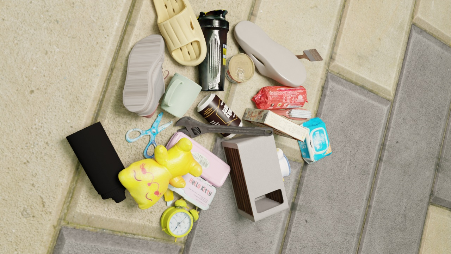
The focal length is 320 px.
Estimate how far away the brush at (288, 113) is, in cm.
104.9
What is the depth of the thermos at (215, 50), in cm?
91.3
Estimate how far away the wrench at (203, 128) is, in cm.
89.9
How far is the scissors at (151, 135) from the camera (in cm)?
89.2
